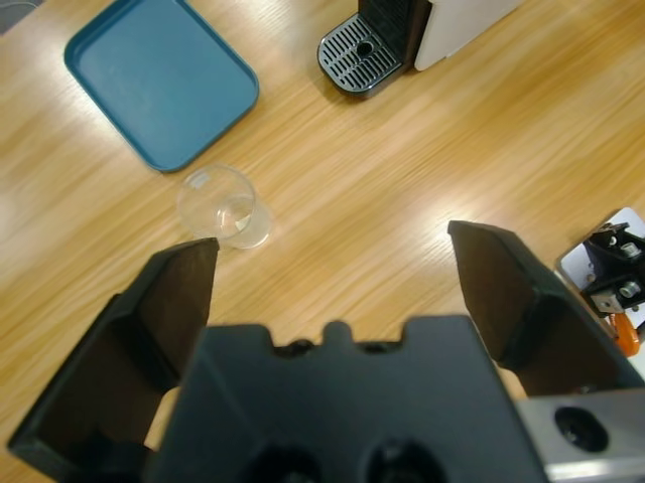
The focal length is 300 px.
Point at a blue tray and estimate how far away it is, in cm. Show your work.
Pixel: (168, 83)
Endpoints: (109, 118), (212, 30)
Apparent span = √((212 − 109)² + (118 − 30)²) = 135 px
Real span ≈ 17.2 cm
Depth = focal length × real span / apparent span = 300 × 17.2 / 135 = 38.2 cm
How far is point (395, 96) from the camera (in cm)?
36.6
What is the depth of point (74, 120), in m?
0.379
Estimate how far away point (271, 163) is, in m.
0.365
